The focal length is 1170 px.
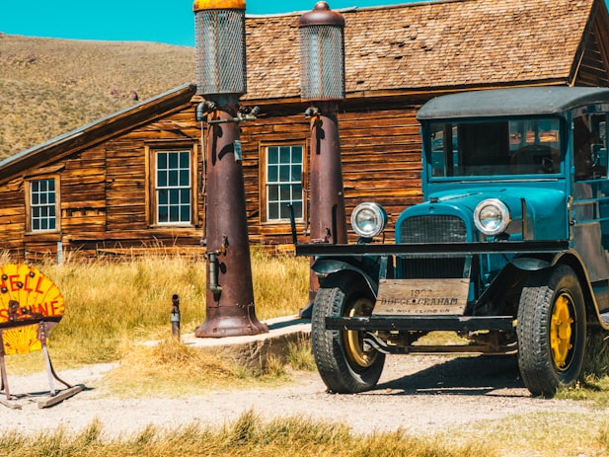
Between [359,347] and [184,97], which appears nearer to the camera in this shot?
[359,347]

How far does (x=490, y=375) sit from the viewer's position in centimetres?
991

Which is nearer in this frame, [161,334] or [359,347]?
[359,347]

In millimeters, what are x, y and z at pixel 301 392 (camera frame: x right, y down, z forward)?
(-23, 1309, 9317)

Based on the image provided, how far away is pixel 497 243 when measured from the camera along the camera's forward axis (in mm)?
8213

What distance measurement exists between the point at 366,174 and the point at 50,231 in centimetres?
641

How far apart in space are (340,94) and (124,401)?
15.1 feet

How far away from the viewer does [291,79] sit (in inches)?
802

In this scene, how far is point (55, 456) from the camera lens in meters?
6.39

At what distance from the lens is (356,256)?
357 inches

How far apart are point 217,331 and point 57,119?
5726cm

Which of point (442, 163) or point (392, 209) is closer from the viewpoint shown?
point (442, 163)

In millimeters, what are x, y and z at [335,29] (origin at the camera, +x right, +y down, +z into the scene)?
(318, -2067, 12112)

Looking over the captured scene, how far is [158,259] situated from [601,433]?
43.5 ft

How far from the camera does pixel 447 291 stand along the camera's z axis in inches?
334

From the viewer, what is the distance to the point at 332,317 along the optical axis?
8770mm

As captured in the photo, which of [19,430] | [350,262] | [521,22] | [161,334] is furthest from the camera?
[521,22]

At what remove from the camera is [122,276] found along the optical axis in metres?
16.0

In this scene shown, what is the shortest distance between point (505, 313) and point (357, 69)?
36.5ft

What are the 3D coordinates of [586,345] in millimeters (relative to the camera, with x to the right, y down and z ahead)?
(2561, 1066, 10447)

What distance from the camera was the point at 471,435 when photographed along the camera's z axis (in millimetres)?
7075

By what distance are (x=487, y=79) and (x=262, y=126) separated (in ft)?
14.7

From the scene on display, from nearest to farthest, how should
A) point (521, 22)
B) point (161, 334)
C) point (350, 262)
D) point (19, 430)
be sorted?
point (19, 430) → point (350, 262) → point (161, 334) → point (521, 22)
